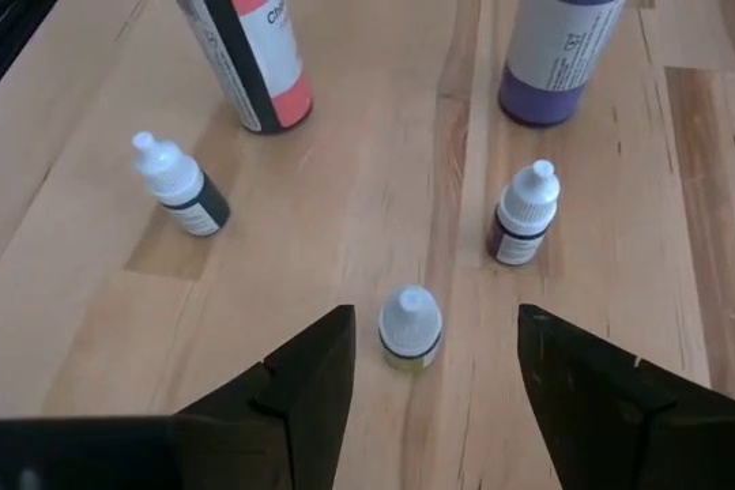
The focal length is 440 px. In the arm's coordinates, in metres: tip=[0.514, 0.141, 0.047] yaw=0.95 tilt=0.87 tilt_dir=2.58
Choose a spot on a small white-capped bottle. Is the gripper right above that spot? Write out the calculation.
Small white-capped bottle: pixel (526, 208)
Spot straight below the gripper: (441, 340)
Offset right in the picture: about 0.027 m
Offset up in the picture: about 0.038 m
Picture right, in the arm's axes = (cos(yaw), sin(yaw)) = (cos(0.95), sin(0.95)) = (0.582, 0.813)
Picture up, in the arm's axes = (-sin(yaw), cos(yaw)) = (-0.813, 0.582)
Move = offset right * picture right + offset up * picture up = 0.027 * (0.582, 0.813) + 0.038 * (-0.813, 0.582) = (-0.015, 0.044) m
Goal = tip + move = (0.514, 0.141) + (-0.015, 0.044) = (0.499, 0.185) m
Length of the move = sqrt((-0.015)^2 + 0.044^2) = 0.046 m
Lined up (within 0.02 m)? 0.046 >= 0.02, so no
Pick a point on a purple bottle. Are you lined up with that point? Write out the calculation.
Purple bottle: pixel (562, 31)
Spot straight below the gripper: (441, 340)
Offset right in the picture: about 0.045 m
Offset up in the picture: about 0.099 m
Picture right, in the arm's axes = (cos(yaw), sin(yaw)) = (cos(0.95), sin(0.95)) = (0.582, 0.813)
Picture up, in the arm's axes = (-sin(yaw), cos(yaw)) = (-0.813, 0.582)
Move = offset right * picture right + offset up * picture up = 0.045 * (0.582, 0.813) + 0.099 * (-0.813, 0.582) = (-0.054, 0.094) m
Goal = tip + move = (0.514, 0.141) + (-0.054, 0.094) = (0.460, 0.235) m
Length of the move = sqrt((-0.054)^2 + 0.094^2) = 0.108 m
Lined up (within 0.02 m)? 0.108 >= 0.02, so no
